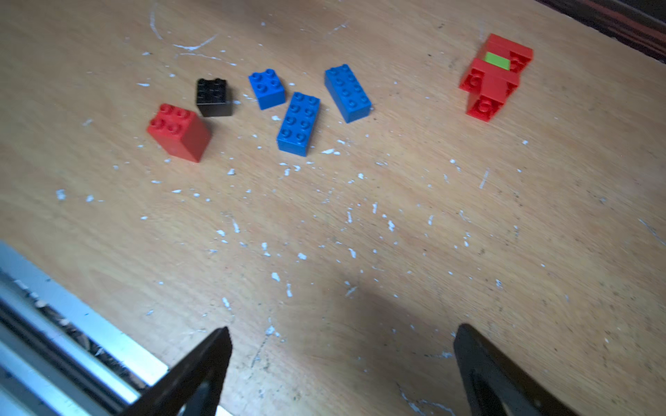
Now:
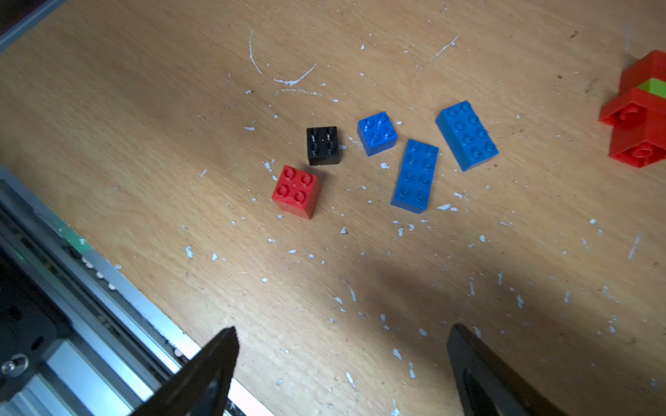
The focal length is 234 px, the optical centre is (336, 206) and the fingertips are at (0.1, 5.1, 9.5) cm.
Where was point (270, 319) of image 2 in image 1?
[146, 254]
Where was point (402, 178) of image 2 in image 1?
[285, 122]
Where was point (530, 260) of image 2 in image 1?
[401, 192]
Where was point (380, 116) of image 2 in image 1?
[267, 72]
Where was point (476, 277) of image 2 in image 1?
[353, 207]
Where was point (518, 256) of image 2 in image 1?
[390, 189]
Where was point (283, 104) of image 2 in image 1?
[180, 65]
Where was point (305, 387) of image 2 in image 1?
[177, 314]
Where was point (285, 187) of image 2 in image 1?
[161, 120]
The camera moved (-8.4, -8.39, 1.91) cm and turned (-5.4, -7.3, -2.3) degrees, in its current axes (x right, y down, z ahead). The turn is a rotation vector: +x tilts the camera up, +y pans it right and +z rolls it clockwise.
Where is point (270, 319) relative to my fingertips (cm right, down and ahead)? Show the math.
Same point in image 1: (146, 254)
Lens distortion: small
Corrected for the turn = (146, 254) rotated by (5.4, 7.3, 2.3) degrees = (192, 222)
Disparity in y = 222 - 319 = -97 px
Pixels from centre = 222 - 206 = 16 px
Depth = (focal length × move down - pixels from centre × move ahead) / disparity = (234 × (-8.39) - 16 × 1.91) / (-97) = (-1963.26 - 30.56) / (-97) = -1993.82 / (-97) = 20.6 cm
Right of the camera ≈ -5.8 cm
Down from the camera ≈ 9.3 cm
From the fingertips = (right, down, depth) - fingertips = (-5.8, 9.3, 20.6) - (0.1, 5.1, 9.5) = (-5.9, 4.2, 11.1) cm
Is that point where the fingertips would close? no
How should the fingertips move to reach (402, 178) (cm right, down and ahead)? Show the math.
Same point in image 1: (285, 122)
Lens distortion: small
Corrected for the turn = (285, 122) rotated by (5.4, 7.3, 2.3) degrees = (318, 97)
Disparity in x = 318 - 402 = -84 px
Pixels from centre = 318 - 336 = -18 px
Depth = (focal length × move right - pixels from centre × move ahead) / disparity = (234 × (-8.4) - (-18) × 1.91) / (-84) = (-1965.6 - (-34.38)) / (-84) = -1931.22 / (-84) = 23.0 cm
Right of the camera ≈ 6.4 cm
Down from the camera ≈ -2.6 cm
From the fingertips = (right, down, depth) - fingertips = (6.4, -2.6, 23.0) - (0.1, 5.1, 9.5) = (6.3, -7.7, 13.5) cm
Is that point where the fingertips would close? no
